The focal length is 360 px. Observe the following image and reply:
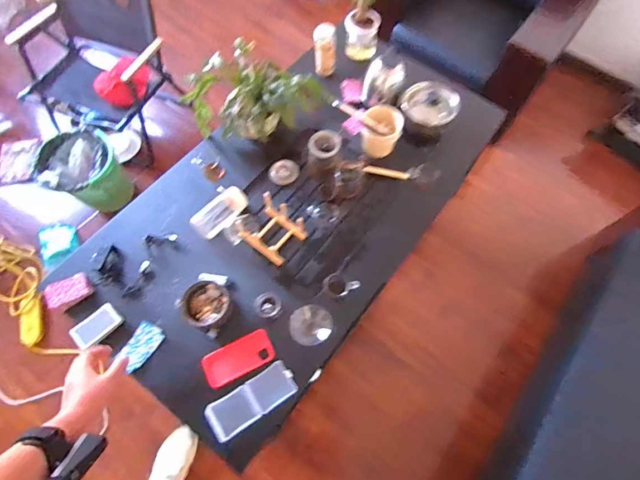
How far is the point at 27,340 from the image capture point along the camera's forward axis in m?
1.487

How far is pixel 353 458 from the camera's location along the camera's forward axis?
5.862ft

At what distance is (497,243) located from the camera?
1.918 metres

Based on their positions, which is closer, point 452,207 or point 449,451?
point 449,451

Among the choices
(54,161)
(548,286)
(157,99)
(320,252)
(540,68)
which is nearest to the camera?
(320,252)

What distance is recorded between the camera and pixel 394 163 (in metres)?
1.127

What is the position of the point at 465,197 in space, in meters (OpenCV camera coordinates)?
(0.838, -0.244, 2.006)

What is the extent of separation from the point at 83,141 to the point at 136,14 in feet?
2.002

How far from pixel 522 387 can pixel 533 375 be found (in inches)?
3.08

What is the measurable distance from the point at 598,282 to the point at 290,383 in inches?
53.90

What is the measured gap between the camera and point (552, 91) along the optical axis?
1.983 meters

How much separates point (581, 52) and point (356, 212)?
1953 millimetres

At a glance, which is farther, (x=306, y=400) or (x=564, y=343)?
(x=306, y=400)

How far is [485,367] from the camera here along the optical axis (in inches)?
66.77

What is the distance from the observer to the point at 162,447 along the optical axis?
1.263m

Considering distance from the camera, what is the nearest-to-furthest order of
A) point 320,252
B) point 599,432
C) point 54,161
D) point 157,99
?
point 320,252 < point 599,432 < point 54,161 < point 157,99

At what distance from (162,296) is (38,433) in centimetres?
46.9

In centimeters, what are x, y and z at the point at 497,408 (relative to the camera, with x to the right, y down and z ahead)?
(81.0, 76.6, 158.0)

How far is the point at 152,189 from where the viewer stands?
1097mm

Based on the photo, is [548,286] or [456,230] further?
[456,230]

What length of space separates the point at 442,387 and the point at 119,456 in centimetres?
139.3

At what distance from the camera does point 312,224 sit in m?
1.028

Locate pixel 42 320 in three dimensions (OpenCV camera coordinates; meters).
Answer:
(-1.056, 0.308, 1.497)
